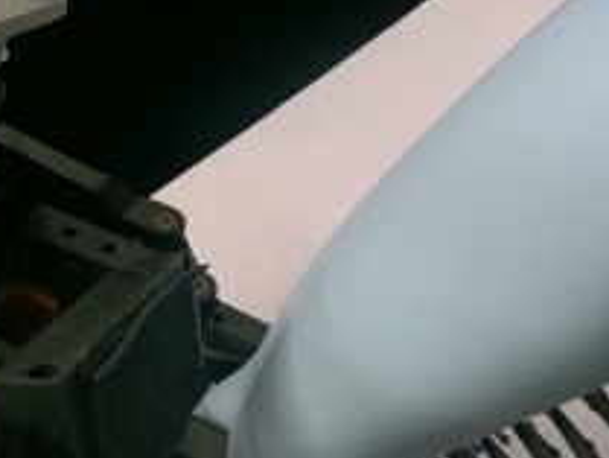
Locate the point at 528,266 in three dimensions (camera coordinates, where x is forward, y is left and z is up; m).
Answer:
(0.067, -0.025, -0.004)

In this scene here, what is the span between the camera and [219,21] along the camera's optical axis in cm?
108.5

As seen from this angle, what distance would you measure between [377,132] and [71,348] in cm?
36.0

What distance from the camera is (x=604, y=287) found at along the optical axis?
62 millimetres

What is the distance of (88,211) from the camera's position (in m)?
0.166

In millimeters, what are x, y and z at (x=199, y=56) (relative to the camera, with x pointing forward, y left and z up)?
(1088, 165, 279)

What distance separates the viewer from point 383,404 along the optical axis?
7.8 centimetres

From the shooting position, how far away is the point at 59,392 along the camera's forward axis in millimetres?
64

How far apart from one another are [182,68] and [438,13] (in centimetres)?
63.5

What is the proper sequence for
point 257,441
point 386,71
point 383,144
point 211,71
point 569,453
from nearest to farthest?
point 257,441
point 569,453
point 383,144
point 386,71
point 211,71

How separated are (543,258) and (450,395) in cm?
2.0

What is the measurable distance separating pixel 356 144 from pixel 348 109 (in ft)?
0.189

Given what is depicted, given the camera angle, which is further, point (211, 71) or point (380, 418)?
point (211, 71)

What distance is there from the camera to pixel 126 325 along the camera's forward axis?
3.03 inches

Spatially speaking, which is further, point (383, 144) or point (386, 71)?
point (386, 71)

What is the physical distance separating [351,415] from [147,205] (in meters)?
0.103

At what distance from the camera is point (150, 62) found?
1.055 metres

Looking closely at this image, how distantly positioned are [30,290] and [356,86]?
0.356 meters

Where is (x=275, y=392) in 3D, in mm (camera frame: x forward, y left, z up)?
(94, 4, -24)

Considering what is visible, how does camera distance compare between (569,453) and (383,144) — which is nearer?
(569,453)

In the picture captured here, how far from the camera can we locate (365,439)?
8.1cm

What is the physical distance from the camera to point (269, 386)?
9.7 cm

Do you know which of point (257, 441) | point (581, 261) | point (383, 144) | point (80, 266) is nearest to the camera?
point (581, 261)
